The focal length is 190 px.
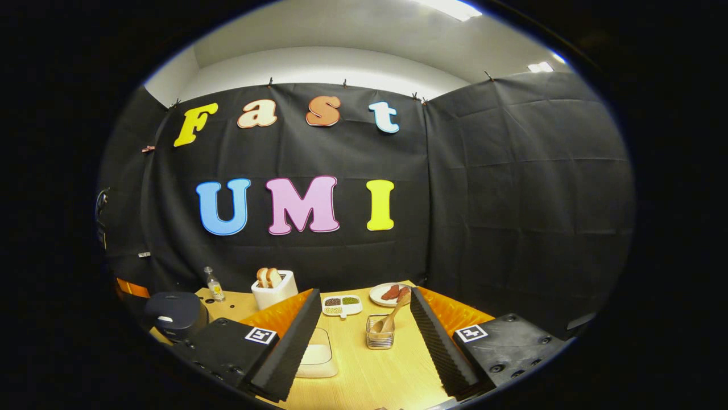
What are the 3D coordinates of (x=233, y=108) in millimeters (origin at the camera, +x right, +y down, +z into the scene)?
(-765, -662, 683)

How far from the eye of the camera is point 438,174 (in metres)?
1.198

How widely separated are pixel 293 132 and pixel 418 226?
1001 mm

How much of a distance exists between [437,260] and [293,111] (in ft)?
4.429

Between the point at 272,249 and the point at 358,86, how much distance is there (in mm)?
1367

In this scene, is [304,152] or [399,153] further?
[399,153]

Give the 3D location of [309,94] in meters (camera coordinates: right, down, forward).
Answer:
(-0.343, -0.798, 0.877)

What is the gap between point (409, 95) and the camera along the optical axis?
4.297ft

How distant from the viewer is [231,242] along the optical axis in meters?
0.701

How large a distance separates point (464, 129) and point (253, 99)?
138.8 centimetres

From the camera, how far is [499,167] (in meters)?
0.806

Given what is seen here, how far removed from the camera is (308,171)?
0.872m

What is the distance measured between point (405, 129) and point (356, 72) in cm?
72.3

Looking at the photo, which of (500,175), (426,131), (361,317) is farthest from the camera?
(426,131)

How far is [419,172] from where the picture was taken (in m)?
1.220

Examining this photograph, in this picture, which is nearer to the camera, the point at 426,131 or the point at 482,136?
the point at 482,136

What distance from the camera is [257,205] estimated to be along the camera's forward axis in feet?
2.522

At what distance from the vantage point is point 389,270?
105.6 centimetres

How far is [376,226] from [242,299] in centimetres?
83.0

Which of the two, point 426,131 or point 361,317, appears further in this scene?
point 426,131

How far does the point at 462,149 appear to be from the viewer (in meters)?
1.050

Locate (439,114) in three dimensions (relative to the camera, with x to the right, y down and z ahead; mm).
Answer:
(620, -892, 1241)

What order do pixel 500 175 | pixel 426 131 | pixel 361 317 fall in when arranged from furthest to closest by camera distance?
pixel 426 131
pixel 500 175
pixel 361 317
